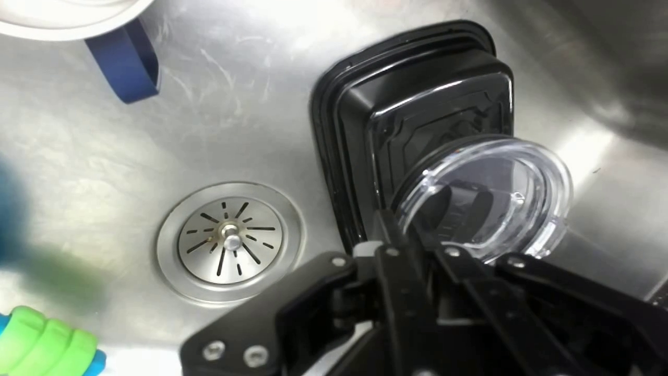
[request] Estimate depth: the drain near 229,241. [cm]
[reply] Looks like 29.6 centimeters.
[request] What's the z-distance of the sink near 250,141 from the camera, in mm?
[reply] 264 millimeters from the camera.
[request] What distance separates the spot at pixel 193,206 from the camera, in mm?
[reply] Close to 272 millimeters.
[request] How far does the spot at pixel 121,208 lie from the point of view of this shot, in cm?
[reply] Roughly 25.4 centimeters.
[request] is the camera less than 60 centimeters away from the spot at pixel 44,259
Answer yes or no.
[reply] yes
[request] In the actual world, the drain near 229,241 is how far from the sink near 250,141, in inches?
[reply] Somewhere around 3.3 inches.
